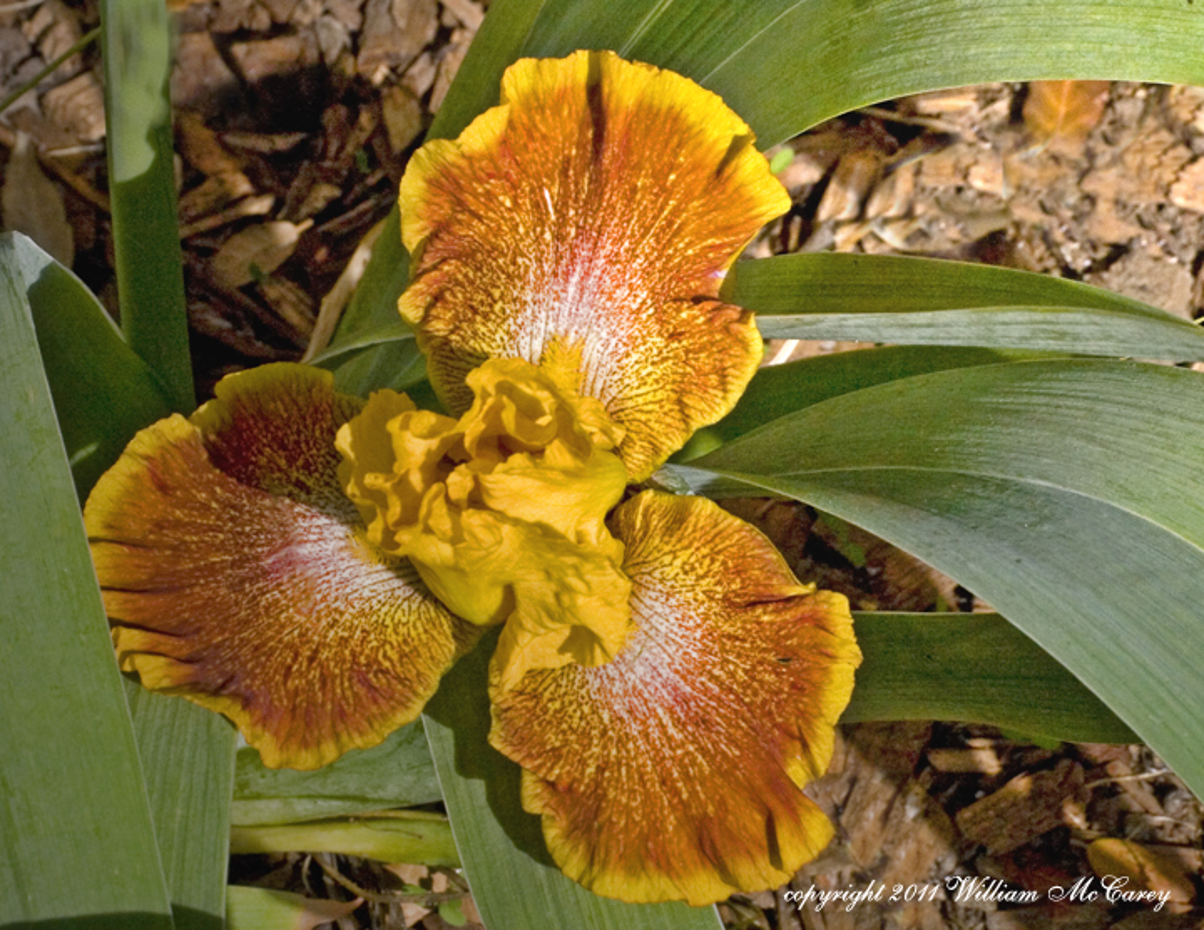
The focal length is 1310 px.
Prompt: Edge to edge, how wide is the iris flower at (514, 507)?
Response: approximately 10.6 cm

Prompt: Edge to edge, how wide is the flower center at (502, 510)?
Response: approximately 4.3 cm

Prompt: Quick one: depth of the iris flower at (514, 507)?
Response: approximately 16.3 cm

